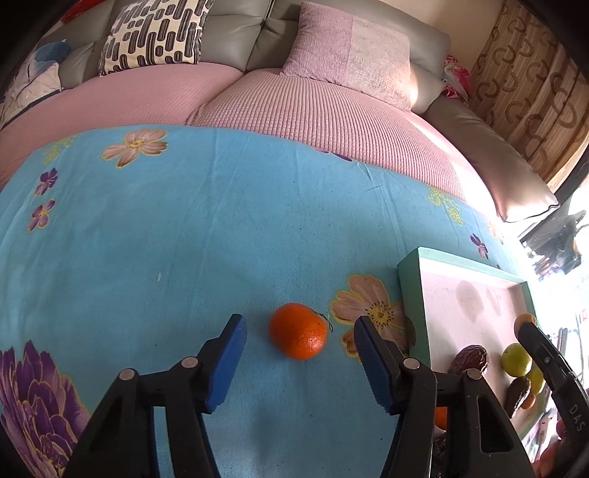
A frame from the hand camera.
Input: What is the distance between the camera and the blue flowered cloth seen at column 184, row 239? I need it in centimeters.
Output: 15.4 cm
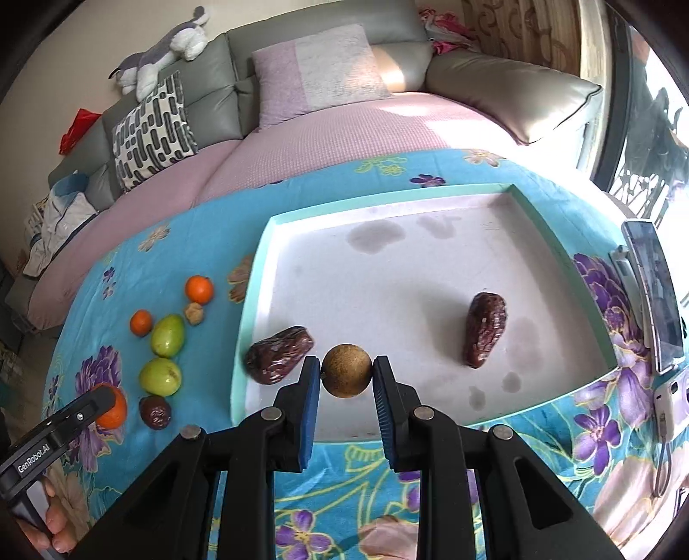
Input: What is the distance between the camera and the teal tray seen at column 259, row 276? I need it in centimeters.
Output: 24.3 cm
